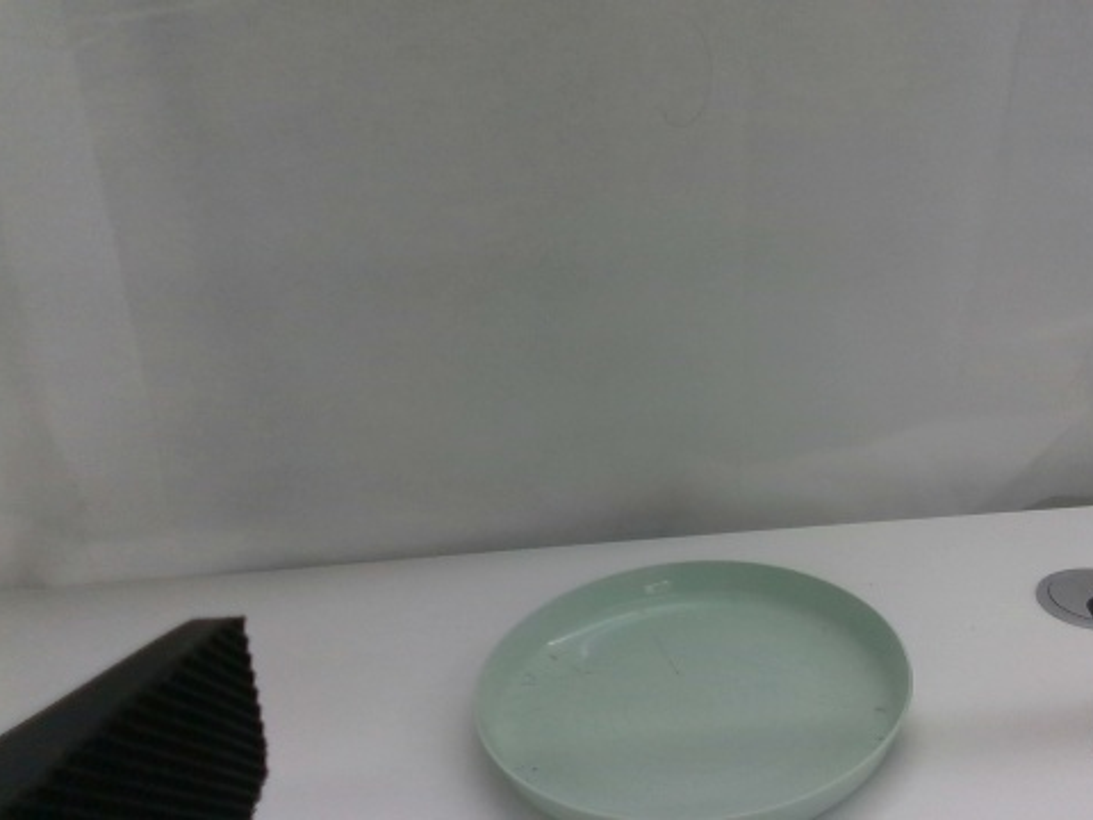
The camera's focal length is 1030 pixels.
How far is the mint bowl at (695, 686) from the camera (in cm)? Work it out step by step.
Physical size ≈ 18.5 cm
Edges: (477, 690), (911, 690)
Size in pixels = 911 - 477 = 434 px
Distance from the camera = focal length · physical size / size in pixels = 1030 · 18.5 / 434 = 43.9 cm
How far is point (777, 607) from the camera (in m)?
0.51
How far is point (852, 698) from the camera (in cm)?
43.8
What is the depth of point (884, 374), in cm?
61.0
